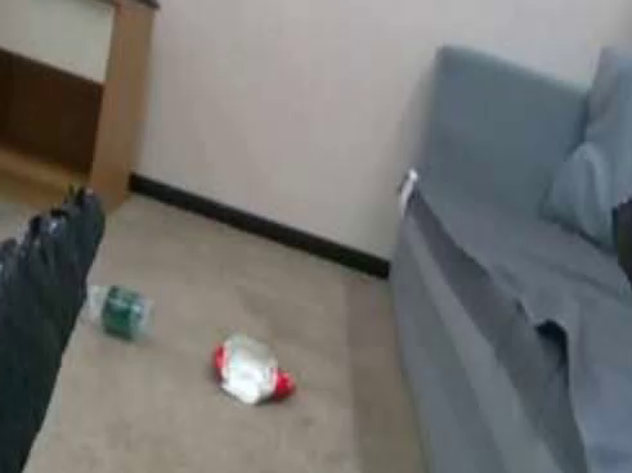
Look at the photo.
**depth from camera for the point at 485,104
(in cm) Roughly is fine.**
176 cm

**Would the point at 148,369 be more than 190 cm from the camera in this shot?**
No

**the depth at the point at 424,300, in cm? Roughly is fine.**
124 cm

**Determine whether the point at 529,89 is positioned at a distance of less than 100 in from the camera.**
Yes

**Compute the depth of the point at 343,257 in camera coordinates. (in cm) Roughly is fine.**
198 cm

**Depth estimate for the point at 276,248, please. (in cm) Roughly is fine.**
190 cm

